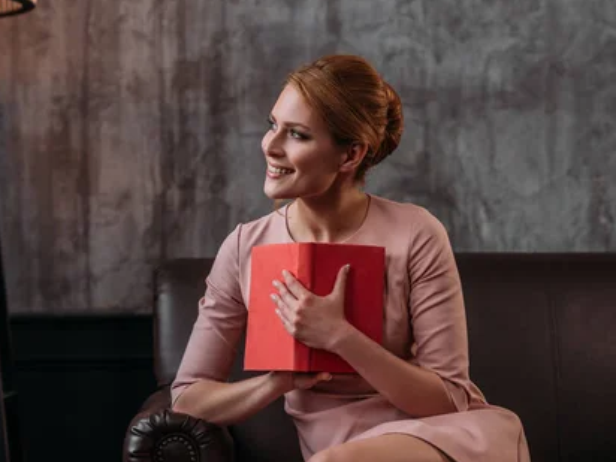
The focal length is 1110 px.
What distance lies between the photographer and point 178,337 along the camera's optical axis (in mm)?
2687

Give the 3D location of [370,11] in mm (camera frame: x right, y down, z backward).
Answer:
(176, -622, -3142)

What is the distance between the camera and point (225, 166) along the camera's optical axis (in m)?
3.13

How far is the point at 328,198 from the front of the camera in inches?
81.8

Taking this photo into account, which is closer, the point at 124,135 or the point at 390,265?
the point at 390,265

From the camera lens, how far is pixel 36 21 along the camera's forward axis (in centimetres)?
310

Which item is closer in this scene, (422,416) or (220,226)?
(422,416)

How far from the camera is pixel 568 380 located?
269 centimetres

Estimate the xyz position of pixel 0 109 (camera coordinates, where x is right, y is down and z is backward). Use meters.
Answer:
(-0.85, -0.34, -3.10)

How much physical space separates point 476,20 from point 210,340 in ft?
4.89

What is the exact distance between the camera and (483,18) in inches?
124

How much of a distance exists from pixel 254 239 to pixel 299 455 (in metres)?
0.70

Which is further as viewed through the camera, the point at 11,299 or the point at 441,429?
the point at 11,299

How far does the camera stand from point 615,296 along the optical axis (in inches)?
109

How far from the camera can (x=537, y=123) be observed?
3.17 metres

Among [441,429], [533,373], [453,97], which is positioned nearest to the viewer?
[441,429]

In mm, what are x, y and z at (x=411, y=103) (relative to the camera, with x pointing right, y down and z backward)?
(296, -362, -3156)

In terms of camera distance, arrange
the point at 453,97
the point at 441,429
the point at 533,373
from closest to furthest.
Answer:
the point at 441,429 < the point at 533,373 < the point at 453,97

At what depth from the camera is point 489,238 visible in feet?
10.4

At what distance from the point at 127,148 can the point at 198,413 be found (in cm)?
122

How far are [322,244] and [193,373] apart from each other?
0.42m

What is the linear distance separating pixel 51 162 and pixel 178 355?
30.3 inches

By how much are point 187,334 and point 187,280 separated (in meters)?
0.14
